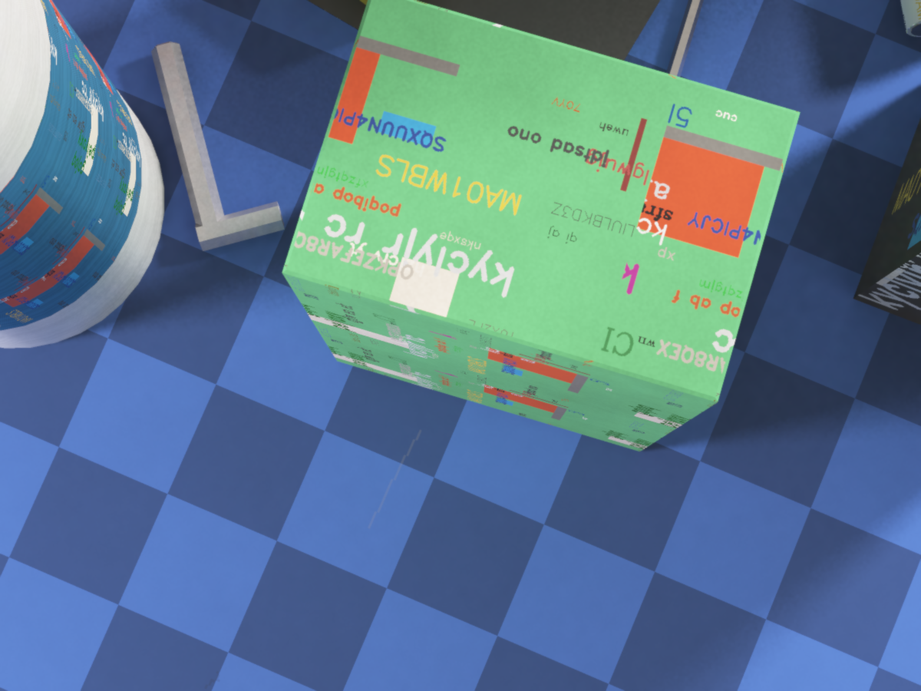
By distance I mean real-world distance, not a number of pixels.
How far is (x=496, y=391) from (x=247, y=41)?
0.475ft

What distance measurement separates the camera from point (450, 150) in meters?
0.386

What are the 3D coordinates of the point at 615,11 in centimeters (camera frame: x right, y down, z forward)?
(4.7, -10.2, 56.4)

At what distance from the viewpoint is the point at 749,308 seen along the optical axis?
55.4 centimetres

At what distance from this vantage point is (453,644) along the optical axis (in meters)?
0.542

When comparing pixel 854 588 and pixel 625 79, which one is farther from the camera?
pixel 854 588

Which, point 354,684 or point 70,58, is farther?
point 354,684

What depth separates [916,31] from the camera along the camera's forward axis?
55.3cm

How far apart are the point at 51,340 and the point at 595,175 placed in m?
0.223

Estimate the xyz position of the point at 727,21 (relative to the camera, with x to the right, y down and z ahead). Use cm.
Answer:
(8.1, -9.9, 56.4)

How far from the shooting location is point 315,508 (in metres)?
0.547

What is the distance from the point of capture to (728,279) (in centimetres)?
38.3

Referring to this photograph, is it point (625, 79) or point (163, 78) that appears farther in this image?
point (163, 78)

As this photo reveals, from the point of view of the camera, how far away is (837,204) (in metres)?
0.557

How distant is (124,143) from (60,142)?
71 mm

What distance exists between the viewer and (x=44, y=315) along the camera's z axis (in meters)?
0.510

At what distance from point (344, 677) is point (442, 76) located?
21.9cm

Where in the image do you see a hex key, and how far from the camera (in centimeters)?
(199, 161), 55.1 centimeters
